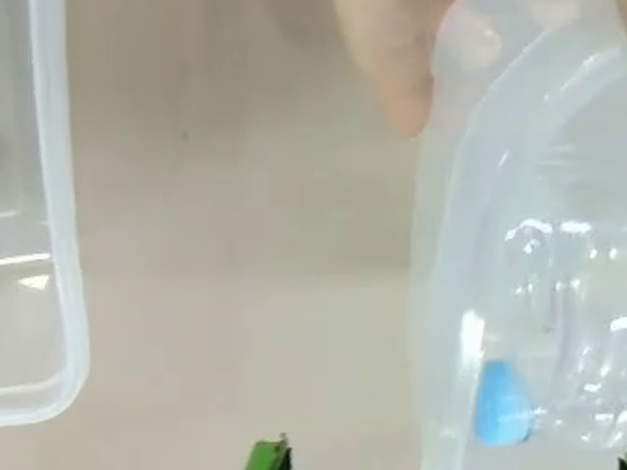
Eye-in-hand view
(1) Is the point at [353, 373] at a shallower depth than the point at [245, 198]? Reply YES or NO.
Solution: NO
(2) Is the point at [6, 226] at a shallower depth than the point at [155, 377]? Reply YES or NO.
Solution: YES
(3) Is the point at [15, 8] at a shallower depth than the point at [292, 140]? Reply YES or NO.
Solution: YES
(4) distance the point at [292, 140] and the point at [155, 377]
Solution: 174 millimetres
(5) Depth of the point at [209, 187] from the viewer?
Solution: 344 millimetres
(6) Based on this photo, what's the distance between the point at [353, 373] and the point at [245, 198]?
Solution: 144 millimetres
